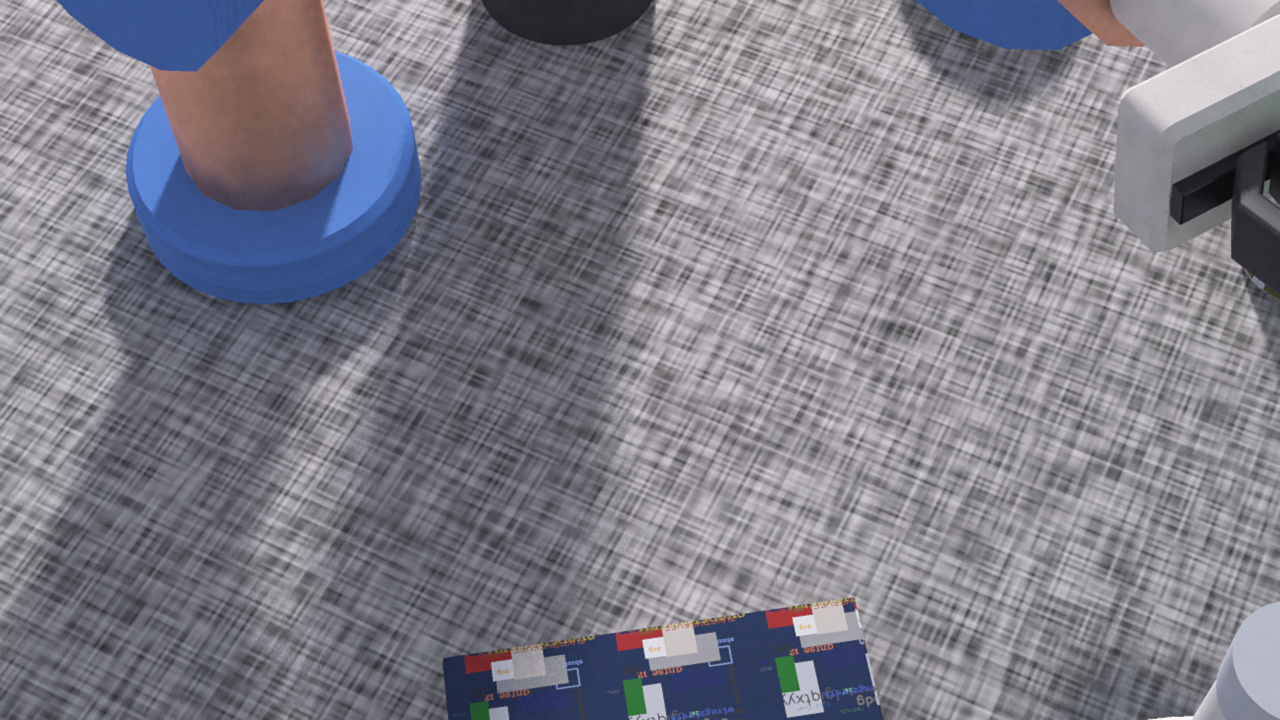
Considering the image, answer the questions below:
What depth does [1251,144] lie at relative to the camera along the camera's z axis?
60.0cm

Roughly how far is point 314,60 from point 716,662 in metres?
0.290

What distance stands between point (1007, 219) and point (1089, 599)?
0.188 metres

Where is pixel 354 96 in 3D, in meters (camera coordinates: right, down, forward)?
(-0.127, -0.117, 0.885)

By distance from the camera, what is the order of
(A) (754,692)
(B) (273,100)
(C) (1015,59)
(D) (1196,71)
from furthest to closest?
(C) (1015,59), (B) (273,100), (A) (754,692), (D) (1196,71)

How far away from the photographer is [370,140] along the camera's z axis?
0.870m

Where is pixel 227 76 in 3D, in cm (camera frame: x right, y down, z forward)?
(-16.2, -11.1, 78.0)

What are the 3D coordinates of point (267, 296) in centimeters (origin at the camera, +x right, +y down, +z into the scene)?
(-16.1, -2.7, 85.6)

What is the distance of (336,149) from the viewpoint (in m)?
0.849

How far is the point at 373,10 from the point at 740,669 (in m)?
0.400

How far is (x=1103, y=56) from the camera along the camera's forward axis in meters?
0.932

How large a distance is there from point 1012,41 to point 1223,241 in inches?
8.09

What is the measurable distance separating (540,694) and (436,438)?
0.139m

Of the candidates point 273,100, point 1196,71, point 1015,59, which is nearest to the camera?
point 1196,71

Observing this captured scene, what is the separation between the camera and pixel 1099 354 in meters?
0.839

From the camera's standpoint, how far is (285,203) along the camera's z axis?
2.785 ft

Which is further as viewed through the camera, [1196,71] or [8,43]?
[8,43]

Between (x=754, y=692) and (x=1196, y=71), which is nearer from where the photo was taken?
(x=1196, y=71)

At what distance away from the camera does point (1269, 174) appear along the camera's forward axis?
0.606m

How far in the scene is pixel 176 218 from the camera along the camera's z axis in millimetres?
849

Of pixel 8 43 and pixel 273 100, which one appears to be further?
pixel 8 43

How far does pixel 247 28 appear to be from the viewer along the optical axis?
0.762 m

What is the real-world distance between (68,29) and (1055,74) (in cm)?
47.2
